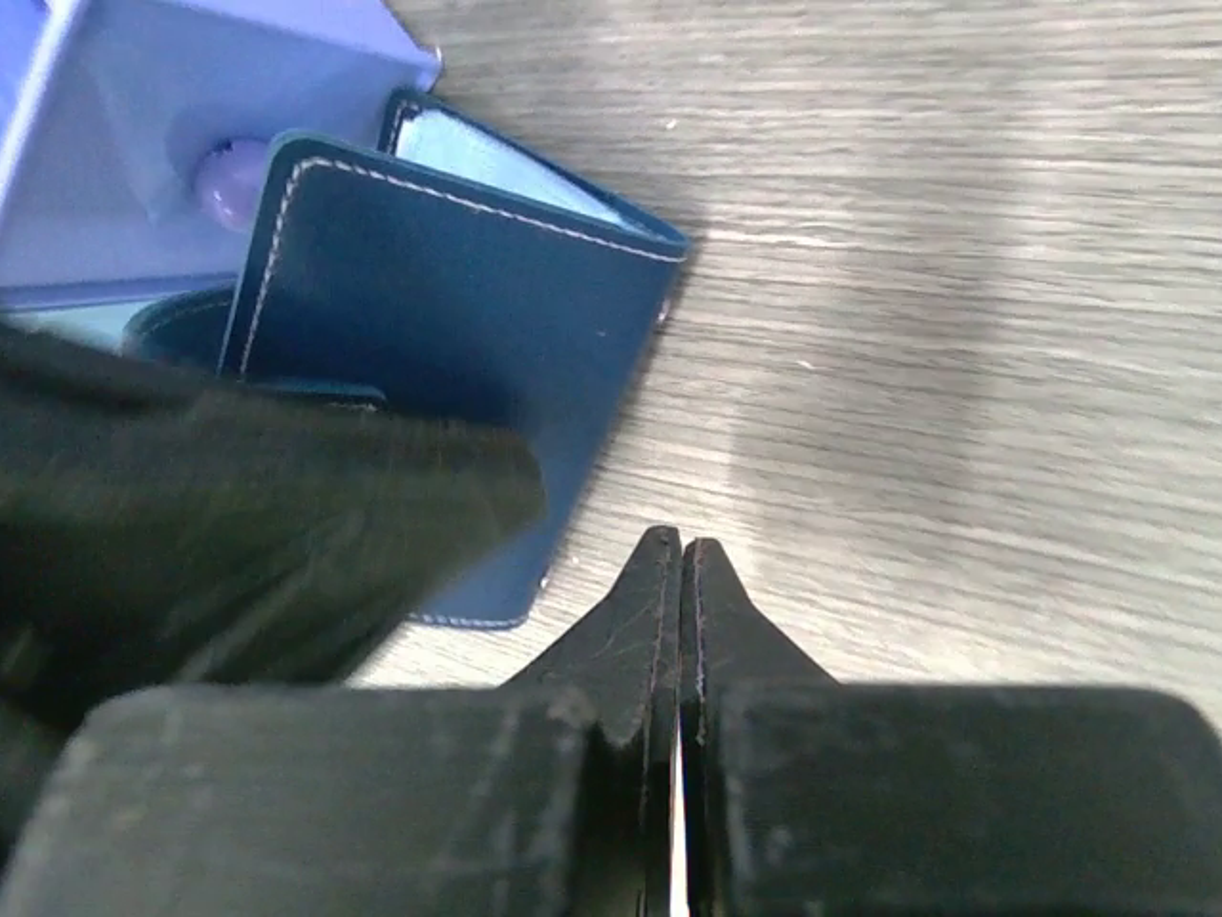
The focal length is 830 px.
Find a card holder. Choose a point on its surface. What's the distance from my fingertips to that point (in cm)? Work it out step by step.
Where the fingertips would meet: at (682, 554), depth ~ 14.9 cm
Card holder: at (455, 277), depth ~ 14.3 cm
Forward = object depth - fingertip depth = 14.3 - 14.9 = -0.6 cm
Right of the fingertips ~ -3.9 cm
Down from the fingertips ~ -4.9 cm
Distance = sqrt(forward**2 + right**2 + down**2) = sqrt((-0.6)**2 + (-3.9)**2 + (-4.9)**2) = 6.3 cm
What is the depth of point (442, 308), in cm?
14.5
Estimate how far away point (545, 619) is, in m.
0.21
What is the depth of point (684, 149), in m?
0.16
